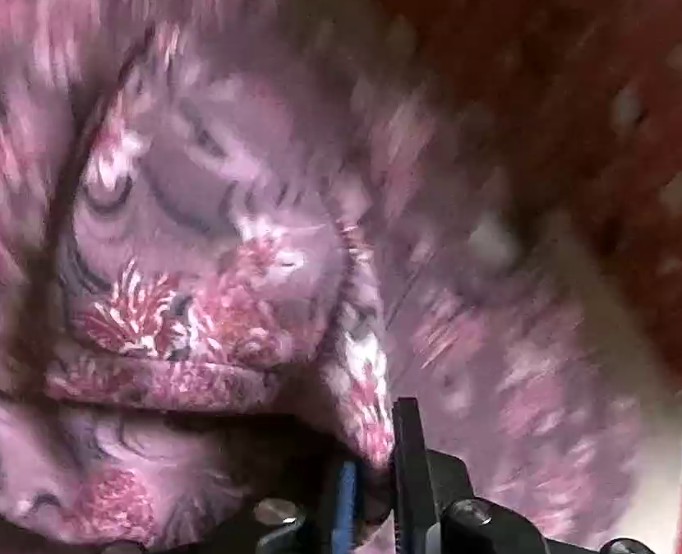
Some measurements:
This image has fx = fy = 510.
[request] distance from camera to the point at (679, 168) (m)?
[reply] 0.316 m
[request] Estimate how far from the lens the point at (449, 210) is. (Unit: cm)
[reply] 22.1 cm
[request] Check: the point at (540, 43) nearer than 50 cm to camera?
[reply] yes
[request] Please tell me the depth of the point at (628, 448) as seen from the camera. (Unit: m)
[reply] 0.299 m
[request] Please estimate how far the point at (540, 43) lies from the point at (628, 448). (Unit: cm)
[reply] 29.0 cm
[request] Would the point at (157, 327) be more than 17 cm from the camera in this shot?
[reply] no
